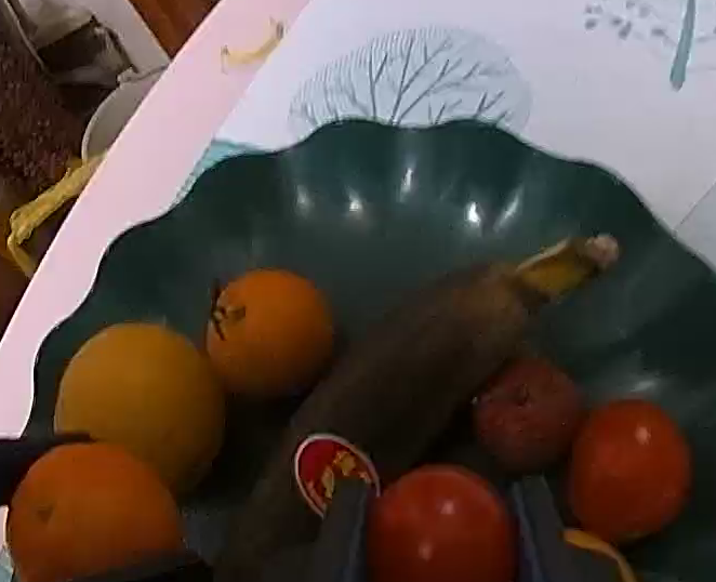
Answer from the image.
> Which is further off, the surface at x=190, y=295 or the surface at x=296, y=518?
The surface at x=190, y=295
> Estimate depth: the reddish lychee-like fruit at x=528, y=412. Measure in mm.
160 mm
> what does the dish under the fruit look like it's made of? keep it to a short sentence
it looks like it's made of smooth, shiny plastic.
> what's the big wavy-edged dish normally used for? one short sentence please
it's normally used for holding or serving food such as fruit.
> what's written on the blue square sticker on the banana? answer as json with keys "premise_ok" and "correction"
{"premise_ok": false, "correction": "the sticker on the banana is round or oval and red with a pale border, not a blue square"}
